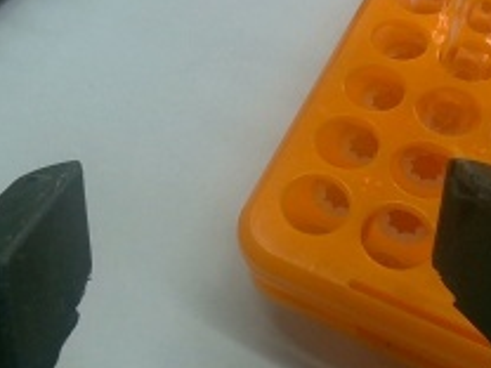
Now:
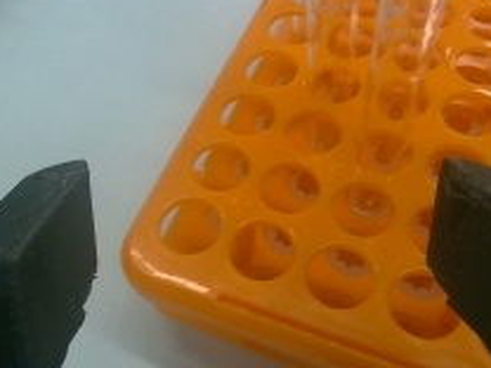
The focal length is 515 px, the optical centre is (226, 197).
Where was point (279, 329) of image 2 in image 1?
[418, 324]
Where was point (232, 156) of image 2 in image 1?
[357, 132]
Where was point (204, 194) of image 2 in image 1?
[329, 171]
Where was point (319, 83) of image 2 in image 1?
[452, 58]
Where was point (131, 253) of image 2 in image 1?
[249, 229]
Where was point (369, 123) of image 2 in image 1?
out of view
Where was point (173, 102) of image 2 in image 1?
[266, 71]
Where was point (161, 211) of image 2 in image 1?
[283, 185]
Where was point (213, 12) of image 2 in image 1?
out of view
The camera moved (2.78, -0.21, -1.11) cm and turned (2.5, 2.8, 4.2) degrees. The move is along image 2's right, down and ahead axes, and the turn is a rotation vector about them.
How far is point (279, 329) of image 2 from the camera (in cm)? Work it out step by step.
In image 1: (418, 324)
Lens distortion: small
Corrected for the turn = (418, 324) rotated by (-2.5, -2.8, -4.2) degrees = (401, 332)
Shift in x = 401 − 279 = 122 px
Pixels from centre = 401 − 226 = 175 px
Depth = (focal length × move right − pixels from centre × move ahead) ÷ shift = (515 × 2.78 − 175 × (-1.11)) ÷ 122 = (1431.7 − (-194.25)) ÷ 122 = 1625.95 ÷ 122 = 13.3 cm
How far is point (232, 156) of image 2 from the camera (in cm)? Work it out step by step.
In image 1: (357, 132)
Lens distortion: small
Corrected for the turn = (357, 132) rotated by (-2.5, -2.8, -4.2) degrees = (326, 147)
Shift in x = 326 − 232 = 94 px
Pixels from centre = 326 − 226 = 100 px
Depth = (focal length × move right − pixels from centre × move ahead) ÷ shift = (515 × 2.78 − 100 × (-1.11)) ÷ 94 = (1431.7 − (-111)) ÷ 94 = 1542.7 ÷ 94 = 16.4 cm
